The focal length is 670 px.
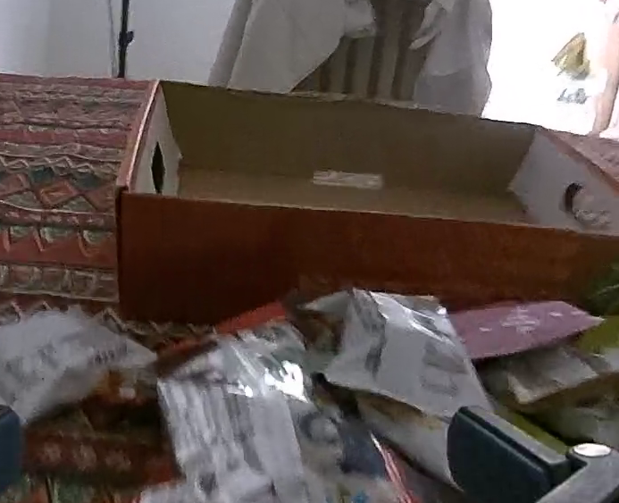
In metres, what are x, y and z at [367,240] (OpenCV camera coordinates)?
(0.028, -0.005, 0.323)

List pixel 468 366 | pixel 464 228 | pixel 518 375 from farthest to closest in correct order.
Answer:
pixel 464 228 > pixel 518 375 > pixel 468 366

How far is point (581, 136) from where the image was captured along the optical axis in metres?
0.841

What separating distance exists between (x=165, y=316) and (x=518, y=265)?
0.186 m

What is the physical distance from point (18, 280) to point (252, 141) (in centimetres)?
24.1

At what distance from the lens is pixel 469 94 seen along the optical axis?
1.327 m

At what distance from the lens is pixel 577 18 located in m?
3.736

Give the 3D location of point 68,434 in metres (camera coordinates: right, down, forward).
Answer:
(-0.096, 0.075, 0.251)

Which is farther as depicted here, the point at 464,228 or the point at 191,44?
the point at 191,44

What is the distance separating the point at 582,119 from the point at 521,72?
540 millimetres

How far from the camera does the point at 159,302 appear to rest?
0.328m

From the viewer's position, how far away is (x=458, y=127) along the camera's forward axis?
546mm

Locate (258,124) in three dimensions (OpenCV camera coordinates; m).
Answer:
(-0.040, -0.101, 0.524)

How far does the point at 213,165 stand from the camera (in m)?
0.532

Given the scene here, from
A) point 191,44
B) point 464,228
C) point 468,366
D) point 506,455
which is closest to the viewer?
point 506,455

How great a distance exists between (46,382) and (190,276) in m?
0.099

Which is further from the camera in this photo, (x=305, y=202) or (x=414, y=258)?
(x=305, y=202)

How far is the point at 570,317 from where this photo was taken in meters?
0.285

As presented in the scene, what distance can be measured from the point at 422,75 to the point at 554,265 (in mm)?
1053

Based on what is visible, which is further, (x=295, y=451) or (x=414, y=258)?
(x=414, y=258)

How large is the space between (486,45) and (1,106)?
995 millimetres

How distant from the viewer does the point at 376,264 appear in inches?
13.00

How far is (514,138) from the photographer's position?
21.94 inches
